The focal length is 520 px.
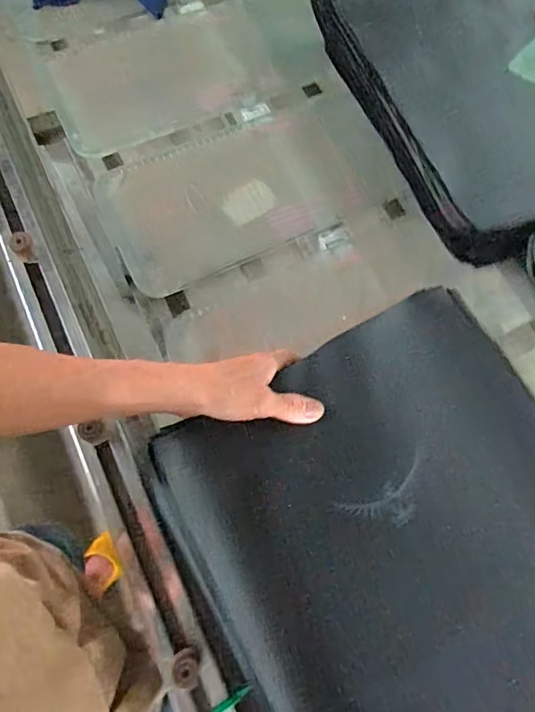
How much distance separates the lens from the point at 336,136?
2.192ft

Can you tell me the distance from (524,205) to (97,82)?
57.8 centimetres

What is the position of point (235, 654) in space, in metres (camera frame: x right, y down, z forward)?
(-0.028, 0.259, 0.490)

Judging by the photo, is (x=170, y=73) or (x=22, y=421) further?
(x=170, y=73)

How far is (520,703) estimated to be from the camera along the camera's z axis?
449mm

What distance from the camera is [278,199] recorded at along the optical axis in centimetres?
64.8

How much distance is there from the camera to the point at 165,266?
603 mm

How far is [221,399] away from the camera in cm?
43.2

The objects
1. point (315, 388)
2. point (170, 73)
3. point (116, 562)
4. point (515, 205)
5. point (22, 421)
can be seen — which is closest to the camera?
point (22, 421)

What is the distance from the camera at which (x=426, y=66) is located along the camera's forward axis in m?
0.63

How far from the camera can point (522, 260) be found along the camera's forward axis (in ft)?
2.02

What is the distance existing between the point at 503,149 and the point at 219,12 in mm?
450

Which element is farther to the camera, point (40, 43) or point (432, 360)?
point (40, 43)

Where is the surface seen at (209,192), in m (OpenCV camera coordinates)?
(-0.073, -0.210, 0.638)

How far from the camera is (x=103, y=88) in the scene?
2.243 ft

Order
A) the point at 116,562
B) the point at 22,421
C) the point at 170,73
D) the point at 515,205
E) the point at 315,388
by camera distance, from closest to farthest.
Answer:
the point at 22,421 → the point at 315,388 → the point at 515,205 → the point at 170,73 → the point at 116,562

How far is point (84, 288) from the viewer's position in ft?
2.00

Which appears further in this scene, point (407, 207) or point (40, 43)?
point (40, 43)

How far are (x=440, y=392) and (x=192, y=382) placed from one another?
0.753ft

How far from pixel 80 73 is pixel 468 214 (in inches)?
21.64

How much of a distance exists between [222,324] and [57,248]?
21.6 cm

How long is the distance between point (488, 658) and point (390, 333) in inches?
11.13

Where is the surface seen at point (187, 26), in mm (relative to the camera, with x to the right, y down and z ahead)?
(-116, -479, 708)
